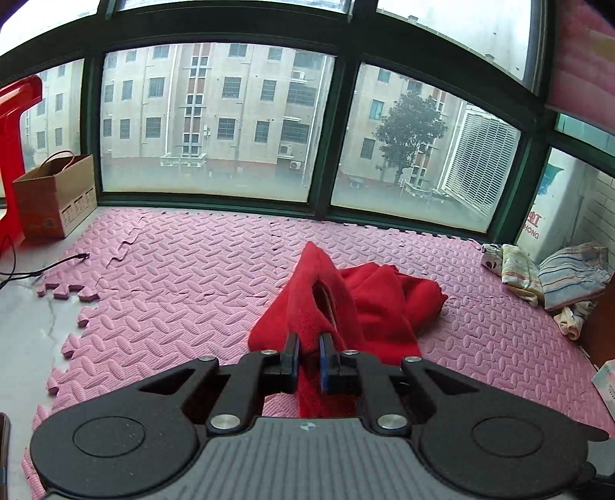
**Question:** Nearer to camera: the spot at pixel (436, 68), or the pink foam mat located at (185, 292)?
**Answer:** pink foam mat located at (185, 292)

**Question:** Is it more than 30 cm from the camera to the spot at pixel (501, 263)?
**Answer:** yep

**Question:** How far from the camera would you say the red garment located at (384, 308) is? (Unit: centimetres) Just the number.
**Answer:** 33.0

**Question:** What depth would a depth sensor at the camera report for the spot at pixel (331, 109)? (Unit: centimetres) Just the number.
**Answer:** 55.5

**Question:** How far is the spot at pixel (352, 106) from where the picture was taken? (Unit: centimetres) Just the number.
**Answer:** 57.7

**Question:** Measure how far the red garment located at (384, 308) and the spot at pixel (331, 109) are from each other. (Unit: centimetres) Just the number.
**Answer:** 45.9

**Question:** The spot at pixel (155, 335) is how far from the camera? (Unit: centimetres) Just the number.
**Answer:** 29.9

